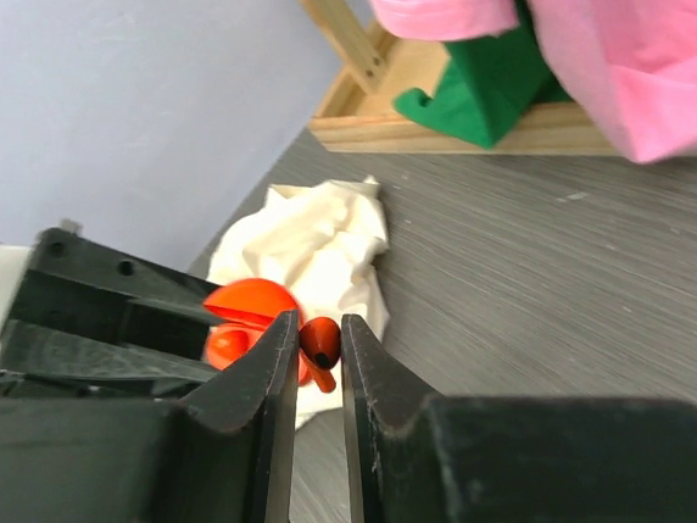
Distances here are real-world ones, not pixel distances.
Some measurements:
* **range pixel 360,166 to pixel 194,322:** 38.6 cm.
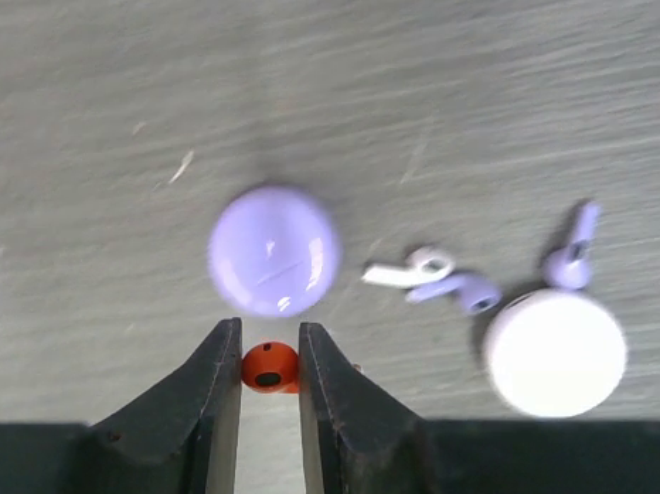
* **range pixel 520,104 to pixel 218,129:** 11.3 cm.
